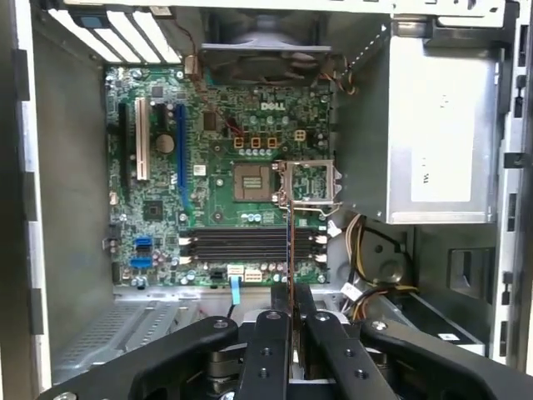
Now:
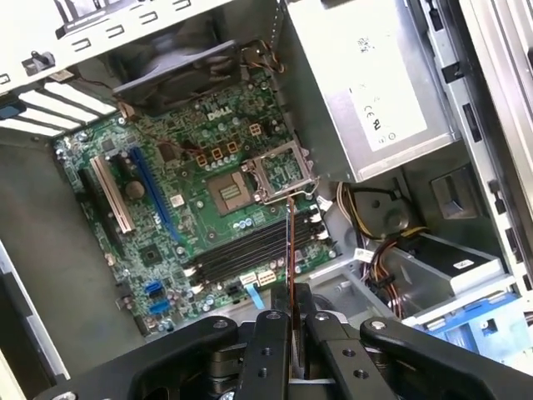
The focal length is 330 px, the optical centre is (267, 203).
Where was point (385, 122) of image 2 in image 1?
[433, 179]
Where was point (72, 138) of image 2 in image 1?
[127, 71]
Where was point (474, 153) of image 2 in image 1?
[502, 241]
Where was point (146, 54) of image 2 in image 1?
[245, 25]
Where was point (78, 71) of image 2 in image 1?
[176, 13]
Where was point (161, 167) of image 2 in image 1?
[199, 133]
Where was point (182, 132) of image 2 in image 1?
[232, 109]
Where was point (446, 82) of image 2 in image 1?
[504, 166]
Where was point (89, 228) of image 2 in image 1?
[105, 161]
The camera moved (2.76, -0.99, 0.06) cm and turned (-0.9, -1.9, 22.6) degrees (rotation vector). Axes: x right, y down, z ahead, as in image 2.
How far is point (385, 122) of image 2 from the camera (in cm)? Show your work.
Match in image 1: (433, 179)
Lens distortion: small
Without the rotation = (433, 179) rotated by (0.9, 1.9, -22.6) degrees = (424, 108)
Parallax in x = 424 − 385 = 39 px
Pixels from centre = 424 − 267 = 157 px
Depth = (focal length × move right − pixels from centre × move ahead) ÷ parallax = (330 × 2.76 − 157 × 0.06) ÷ 39 = (910.8 − 9.42) ÷ 39 = 901.38 ÷ 39 = 23.1 cm
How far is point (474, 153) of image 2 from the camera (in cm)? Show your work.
Match in image 1: (502, 241)
Lens distortion: small
Without the rotation = (502, 241) rotated by (0.9, 1.9, -22.6) degrees = (514, 139)
Parallax in x = 514 − 474 = 40 px
Pixels from centre = 514 − 267 = 247 px
Depth = (focal length × move right − pixels from centre × move ahead) ÷ parallax = (330 × 2.76 − 247 × 0.06) ÷ 40 = (910.8 − 14.82) ÷ 40 = 895.98 ÷ 40 = 22.4 cm
